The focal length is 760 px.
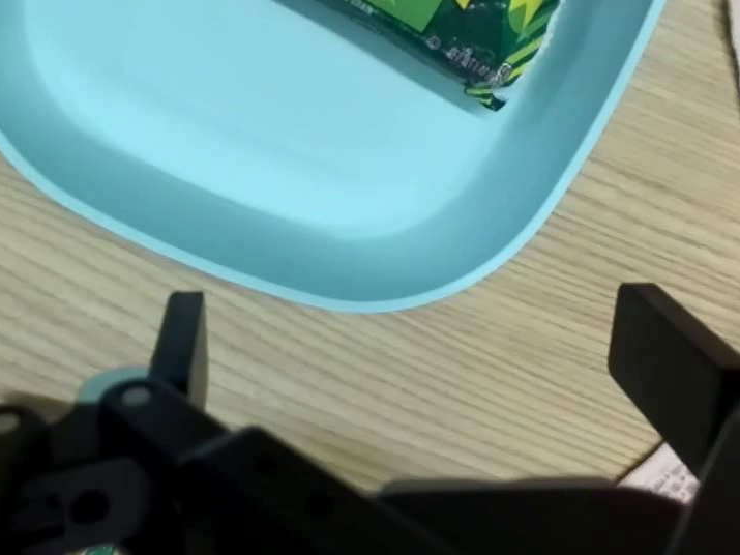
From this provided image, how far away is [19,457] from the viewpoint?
0.095 metres

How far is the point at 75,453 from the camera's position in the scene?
0.347 feet

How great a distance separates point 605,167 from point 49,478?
8.60 inches

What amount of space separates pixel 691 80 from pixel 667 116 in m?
0.014

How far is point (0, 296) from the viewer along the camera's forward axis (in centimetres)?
23.2

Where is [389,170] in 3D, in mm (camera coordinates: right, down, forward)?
(6, -35, 249)

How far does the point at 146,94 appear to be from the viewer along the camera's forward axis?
0.733ft

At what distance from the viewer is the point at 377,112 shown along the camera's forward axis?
24.3 centimetres

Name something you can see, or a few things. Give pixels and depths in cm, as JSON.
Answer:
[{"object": "light blue plate", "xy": [240, 127], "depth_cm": 23.3}]

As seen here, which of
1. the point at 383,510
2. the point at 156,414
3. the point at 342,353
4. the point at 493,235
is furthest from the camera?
the point at 342,353

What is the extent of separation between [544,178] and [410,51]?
5.6 centimetres

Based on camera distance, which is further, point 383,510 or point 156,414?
point 156,414

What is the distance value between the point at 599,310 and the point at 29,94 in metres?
0.205

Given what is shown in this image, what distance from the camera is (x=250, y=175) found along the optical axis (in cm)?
23.8

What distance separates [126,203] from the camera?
212mm

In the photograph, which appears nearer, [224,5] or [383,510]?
[383,510]

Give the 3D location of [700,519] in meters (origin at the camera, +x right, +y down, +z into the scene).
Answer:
(0.033, 0.025, 0.085)

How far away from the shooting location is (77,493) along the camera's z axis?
10.1 centimetres
